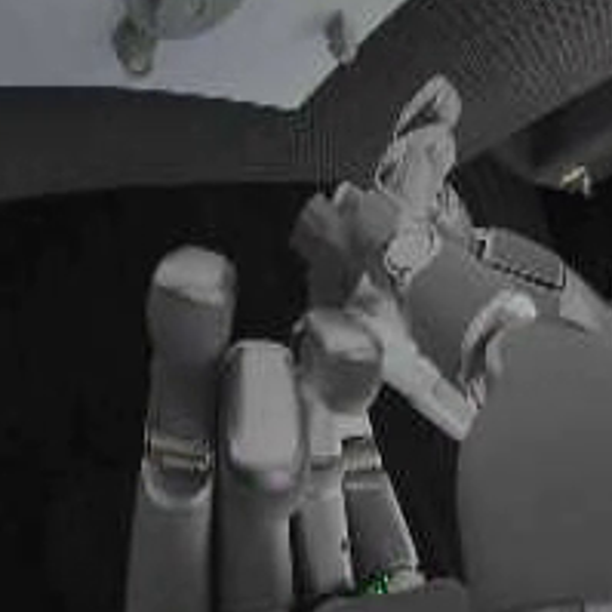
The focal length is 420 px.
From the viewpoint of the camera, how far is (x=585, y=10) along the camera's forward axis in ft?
1.029

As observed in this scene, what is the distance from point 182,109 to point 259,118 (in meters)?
0.076

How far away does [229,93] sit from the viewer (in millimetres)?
295

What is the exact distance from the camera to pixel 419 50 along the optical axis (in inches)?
12.98

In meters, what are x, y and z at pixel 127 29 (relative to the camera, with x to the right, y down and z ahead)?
(-0.098, -0.113, 0.197)

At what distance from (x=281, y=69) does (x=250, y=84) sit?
2.4 centimetres

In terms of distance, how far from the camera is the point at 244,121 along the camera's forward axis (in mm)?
342

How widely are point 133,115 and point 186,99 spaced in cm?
3.7

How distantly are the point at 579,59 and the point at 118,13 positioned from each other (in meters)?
0.510

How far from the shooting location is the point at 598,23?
13.30 inches

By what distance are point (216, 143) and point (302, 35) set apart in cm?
12.0

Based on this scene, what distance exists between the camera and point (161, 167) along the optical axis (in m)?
0.347

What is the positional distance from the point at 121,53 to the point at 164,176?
16.7cm

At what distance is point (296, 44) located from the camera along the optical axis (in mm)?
273

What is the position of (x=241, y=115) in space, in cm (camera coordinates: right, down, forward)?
(-5.6, -12.3, 33.1)

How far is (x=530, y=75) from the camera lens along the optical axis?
432 mm

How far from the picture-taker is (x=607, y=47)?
396 millimetres

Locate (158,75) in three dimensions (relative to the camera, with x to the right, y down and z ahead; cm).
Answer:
(-9.7, -11.4, 24.7)
